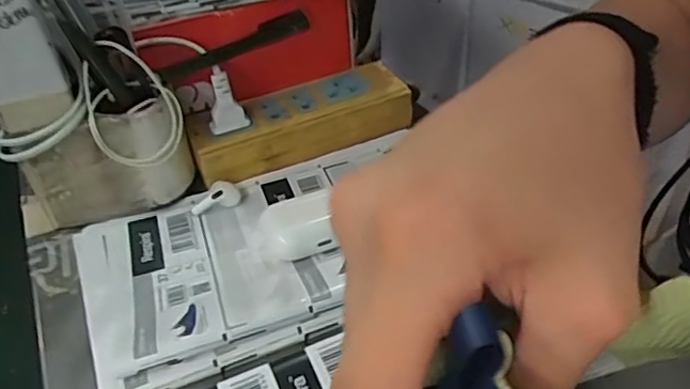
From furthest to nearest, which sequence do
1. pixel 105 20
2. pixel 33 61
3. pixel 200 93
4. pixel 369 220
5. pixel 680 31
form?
pixel 200 93 > pixel 105 20 > pixel 33 61 > pixel 680 31 > pixel 369 220

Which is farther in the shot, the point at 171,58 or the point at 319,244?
the point at 171,58

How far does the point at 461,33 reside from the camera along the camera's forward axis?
78.7cm

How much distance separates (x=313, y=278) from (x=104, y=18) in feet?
0.70

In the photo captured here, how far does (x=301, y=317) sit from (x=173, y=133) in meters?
0.14

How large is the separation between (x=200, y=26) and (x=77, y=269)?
0.17 metres

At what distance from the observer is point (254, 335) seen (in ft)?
0.99

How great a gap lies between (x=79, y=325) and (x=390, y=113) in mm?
238

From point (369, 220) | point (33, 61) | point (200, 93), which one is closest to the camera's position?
point (369, 220)

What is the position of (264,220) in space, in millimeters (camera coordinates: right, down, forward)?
(-47, 15, 359)

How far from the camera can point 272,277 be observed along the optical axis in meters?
0.33

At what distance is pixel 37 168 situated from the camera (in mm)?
366

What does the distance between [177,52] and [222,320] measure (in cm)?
18.6

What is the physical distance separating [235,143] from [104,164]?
0.265ft

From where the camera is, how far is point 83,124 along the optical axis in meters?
0.35

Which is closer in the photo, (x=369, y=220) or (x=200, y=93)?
(x=369, y=220)

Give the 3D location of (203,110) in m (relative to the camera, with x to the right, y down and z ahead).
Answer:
(-0.100, -0.059, 0.439)

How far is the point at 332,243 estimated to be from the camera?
34.2 cm

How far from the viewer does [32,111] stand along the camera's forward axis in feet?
1.14

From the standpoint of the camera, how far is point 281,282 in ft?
1.06

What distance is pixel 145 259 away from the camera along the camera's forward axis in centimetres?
36.4

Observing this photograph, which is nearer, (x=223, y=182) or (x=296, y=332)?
(x=296, y=332)

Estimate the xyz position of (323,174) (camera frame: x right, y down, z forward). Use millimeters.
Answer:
(-15, -13, 421)
